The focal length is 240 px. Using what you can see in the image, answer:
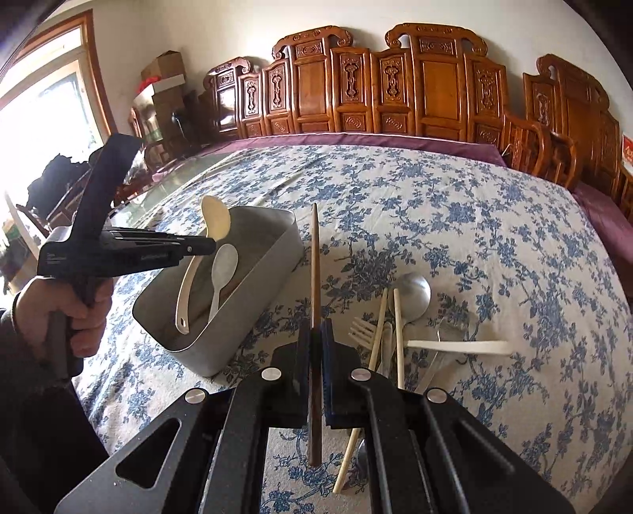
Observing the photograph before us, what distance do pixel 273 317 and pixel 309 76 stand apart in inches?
55.50

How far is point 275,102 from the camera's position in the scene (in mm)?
1261

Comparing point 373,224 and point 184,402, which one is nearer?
point 184,402

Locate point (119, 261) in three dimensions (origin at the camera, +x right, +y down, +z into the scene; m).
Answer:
(-0.132, -0.004, 0.125)

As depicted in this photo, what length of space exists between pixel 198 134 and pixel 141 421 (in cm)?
202.9

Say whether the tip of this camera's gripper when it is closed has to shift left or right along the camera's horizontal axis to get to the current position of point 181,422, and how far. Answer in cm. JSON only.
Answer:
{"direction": "left", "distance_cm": 4.0}

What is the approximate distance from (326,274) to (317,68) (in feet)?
4.424

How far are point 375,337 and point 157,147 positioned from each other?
1.911 m

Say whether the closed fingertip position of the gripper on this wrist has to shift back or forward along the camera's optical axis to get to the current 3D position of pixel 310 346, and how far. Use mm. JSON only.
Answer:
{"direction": "back", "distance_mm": 28}

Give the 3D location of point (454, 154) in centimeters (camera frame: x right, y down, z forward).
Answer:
(55.2, -44.6, 77.5)

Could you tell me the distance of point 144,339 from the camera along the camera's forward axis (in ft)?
0.810

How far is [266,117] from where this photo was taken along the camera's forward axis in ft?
4.411

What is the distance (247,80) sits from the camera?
124.6 centimetres

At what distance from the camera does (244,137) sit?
4.931 ft

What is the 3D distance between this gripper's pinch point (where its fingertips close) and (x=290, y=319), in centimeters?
11.9

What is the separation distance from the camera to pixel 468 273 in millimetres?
245

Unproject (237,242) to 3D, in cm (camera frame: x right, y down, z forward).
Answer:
(-11.5, -3.5, 34.6)

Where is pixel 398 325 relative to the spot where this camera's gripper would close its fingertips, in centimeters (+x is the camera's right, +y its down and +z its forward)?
(7.4, 1.7, 7.9)

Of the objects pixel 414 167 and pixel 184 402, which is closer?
pixel 184 402

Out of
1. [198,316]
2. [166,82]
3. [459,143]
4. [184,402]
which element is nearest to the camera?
[184,402]

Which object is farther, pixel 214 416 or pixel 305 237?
pixel 305 237

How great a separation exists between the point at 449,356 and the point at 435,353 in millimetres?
14

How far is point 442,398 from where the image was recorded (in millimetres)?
63

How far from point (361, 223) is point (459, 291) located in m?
0.168

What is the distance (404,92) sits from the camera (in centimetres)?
91.6

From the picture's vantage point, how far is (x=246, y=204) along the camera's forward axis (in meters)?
0.446

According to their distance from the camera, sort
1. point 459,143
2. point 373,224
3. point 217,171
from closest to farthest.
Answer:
point 373,224, point 217,171, point 459,143
